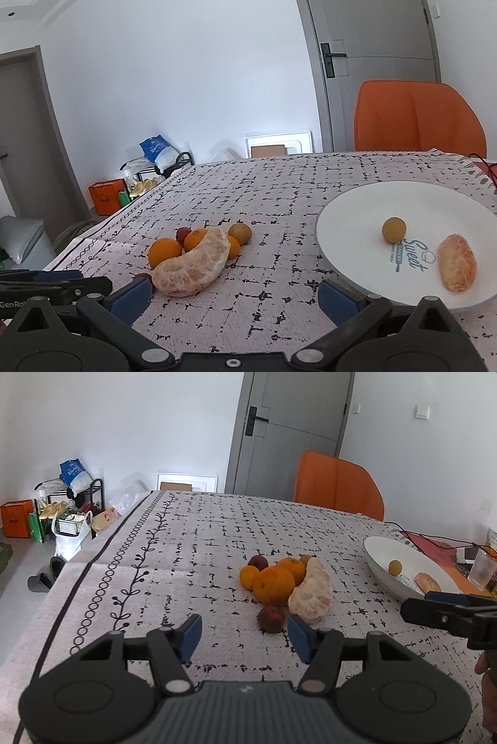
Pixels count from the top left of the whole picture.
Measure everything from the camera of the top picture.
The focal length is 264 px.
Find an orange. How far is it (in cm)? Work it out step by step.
Position in the image: (165, 253)
Edges: (147, 258), (178, 243)
Apparent size = sqrt((178 - 147)^2 + (258 - 243)^2) = 34 px
Actual size: about 3.7 cm
Distance = focal length * actual size / apparent size = 264 * 3.7 / 34 = 28.7 cm
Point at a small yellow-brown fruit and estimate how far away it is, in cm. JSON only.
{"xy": [393, 228], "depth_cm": 22.6}
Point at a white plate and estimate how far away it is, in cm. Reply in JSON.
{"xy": [367, 210], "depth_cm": 26.9}
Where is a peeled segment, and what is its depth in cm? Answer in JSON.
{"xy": [456, 266], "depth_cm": 16.0}
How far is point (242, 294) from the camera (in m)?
0.231
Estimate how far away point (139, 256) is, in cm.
32.5
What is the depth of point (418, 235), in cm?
23.1
